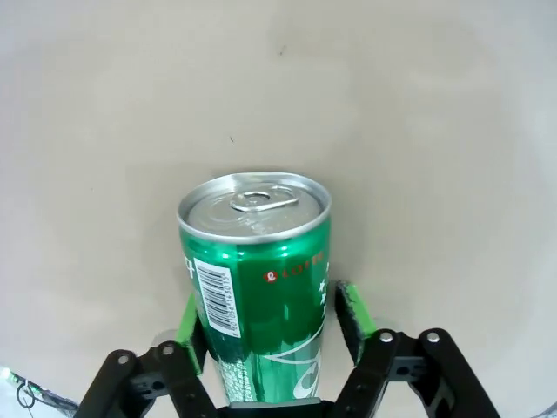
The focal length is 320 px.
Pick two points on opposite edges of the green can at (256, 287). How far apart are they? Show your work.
Physical size ≈ 4.7 cm
Edges: (194, 287), (326, 287)
Size in pixels = 326 - 194 = 132 px
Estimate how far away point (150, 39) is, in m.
0.107
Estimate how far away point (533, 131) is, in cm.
10.7
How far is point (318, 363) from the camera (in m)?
0.130
